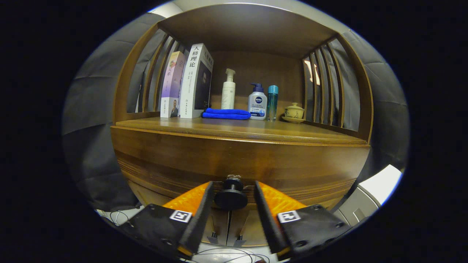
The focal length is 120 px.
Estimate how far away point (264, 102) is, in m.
0.366
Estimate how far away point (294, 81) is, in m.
0.441
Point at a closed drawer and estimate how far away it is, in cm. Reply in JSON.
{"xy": [234, 164], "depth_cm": 14.7}
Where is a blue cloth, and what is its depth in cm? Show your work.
Location: (226, 114)
Opposite edges: (202, 113), (250, 115)
Size in pixels = √((250 - 202)² + (115 - 113)²) = 48 px
True size ≈ 13.4 cm
Distance from the camera = focal length · true size / size in pixels = 120 · 13.4 / 48 = 33.5 cm
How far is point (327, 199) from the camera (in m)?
0.149
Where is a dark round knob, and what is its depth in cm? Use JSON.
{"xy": [230, 197], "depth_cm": 11.6}
